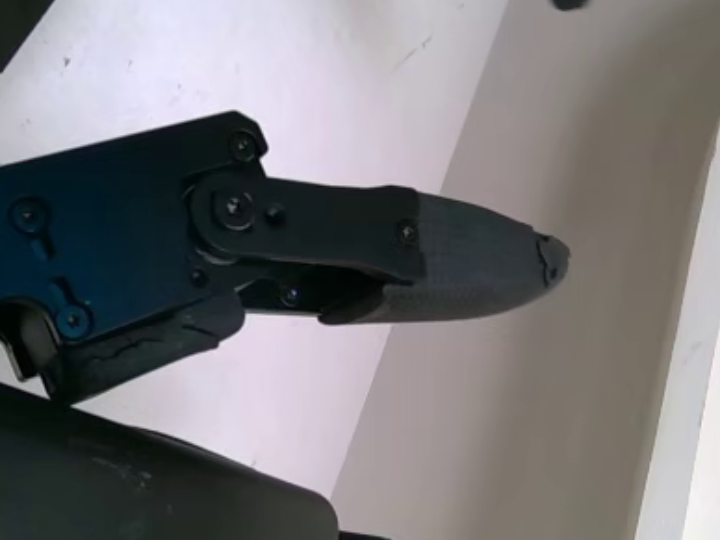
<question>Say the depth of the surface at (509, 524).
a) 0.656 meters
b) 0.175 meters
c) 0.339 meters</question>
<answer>a) 0.656 meters</answer>
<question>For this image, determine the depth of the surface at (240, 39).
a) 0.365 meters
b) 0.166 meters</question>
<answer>a) 0.365 meters</answer>
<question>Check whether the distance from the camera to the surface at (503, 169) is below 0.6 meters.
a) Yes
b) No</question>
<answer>b) No</answer>
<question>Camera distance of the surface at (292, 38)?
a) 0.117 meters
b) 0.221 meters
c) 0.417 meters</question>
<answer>c) 0.417 meters</answer>
